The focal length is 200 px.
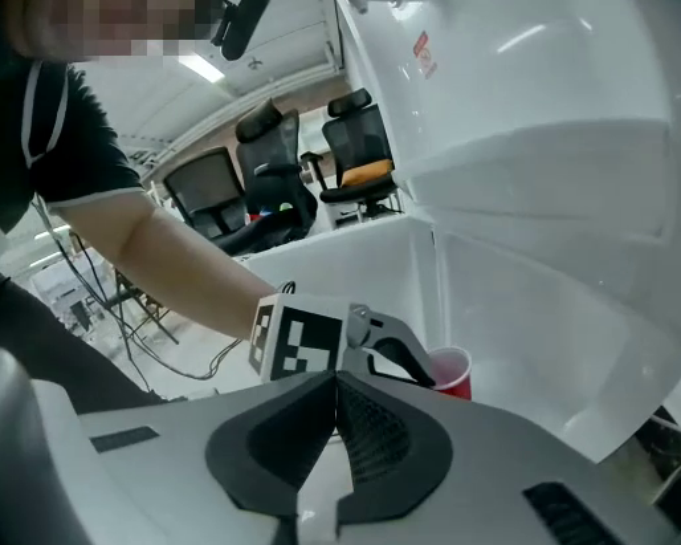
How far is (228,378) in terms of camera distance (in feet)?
2.201

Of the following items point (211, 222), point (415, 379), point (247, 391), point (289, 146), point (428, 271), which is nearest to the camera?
point (247, 391)

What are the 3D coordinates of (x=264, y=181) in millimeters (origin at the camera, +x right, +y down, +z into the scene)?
(-449, -538, 1081)

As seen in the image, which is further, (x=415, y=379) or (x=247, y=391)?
(x=415, y=379)

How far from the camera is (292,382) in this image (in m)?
0.087

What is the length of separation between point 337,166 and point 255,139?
0.622 m

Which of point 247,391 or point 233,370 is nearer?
point 247,391

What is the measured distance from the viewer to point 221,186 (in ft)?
3.601

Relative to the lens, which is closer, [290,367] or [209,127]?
[290,367]

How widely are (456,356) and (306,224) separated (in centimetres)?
81.8

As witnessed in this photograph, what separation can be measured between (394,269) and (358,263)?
0.056 m

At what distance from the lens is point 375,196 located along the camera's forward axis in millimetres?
1071

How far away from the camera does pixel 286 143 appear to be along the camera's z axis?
3.144 feet

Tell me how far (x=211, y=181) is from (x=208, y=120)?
2.869 metres

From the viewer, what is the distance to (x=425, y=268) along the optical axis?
11.60 inches

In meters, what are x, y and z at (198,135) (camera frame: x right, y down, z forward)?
(-2.625, -2.505, 2.806)

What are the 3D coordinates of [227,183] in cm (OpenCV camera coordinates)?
(-70.8, -55.3, 109.8)

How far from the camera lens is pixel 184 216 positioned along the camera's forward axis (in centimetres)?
113.9

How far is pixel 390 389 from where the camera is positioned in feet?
0.265

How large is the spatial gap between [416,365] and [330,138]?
5.393ft

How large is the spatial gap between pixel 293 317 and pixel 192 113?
446.4cm

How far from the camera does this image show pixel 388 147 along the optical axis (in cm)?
125.5

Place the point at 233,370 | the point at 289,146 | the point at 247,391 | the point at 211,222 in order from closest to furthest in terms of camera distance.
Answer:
the point at 247,391, the point at 233,370, the point at 289,146, the point at 211,222
